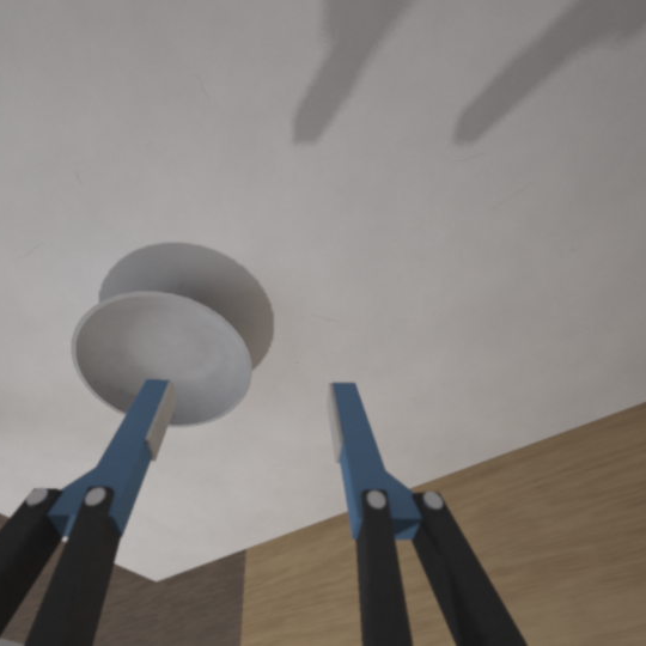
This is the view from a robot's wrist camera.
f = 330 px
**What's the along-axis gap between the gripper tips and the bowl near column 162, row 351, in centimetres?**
Close to 10.5 centimetres.

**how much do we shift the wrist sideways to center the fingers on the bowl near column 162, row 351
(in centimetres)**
Just about 7.9 centimetres left.

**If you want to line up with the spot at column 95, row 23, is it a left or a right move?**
Left!

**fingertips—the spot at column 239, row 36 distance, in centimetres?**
About 16.5 centimetres straight-line.

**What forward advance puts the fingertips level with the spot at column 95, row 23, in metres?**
Roughly 0.107 metres ahead of the tips.

